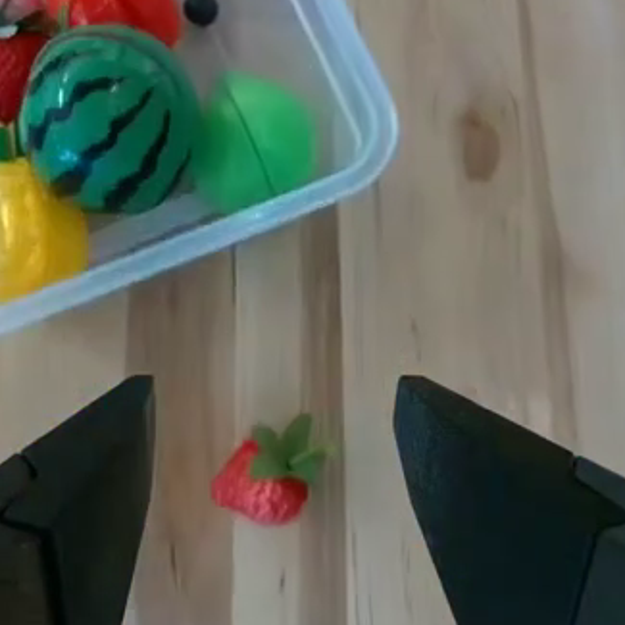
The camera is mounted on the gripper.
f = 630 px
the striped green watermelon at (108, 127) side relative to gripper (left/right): left
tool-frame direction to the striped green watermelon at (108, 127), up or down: up
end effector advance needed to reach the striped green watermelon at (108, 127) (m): 0.115
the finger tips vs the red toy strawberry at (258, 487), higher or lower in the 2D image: higher
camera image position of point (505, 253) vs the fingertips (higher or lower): higher
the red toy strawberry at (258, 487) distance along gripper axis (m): 0.094
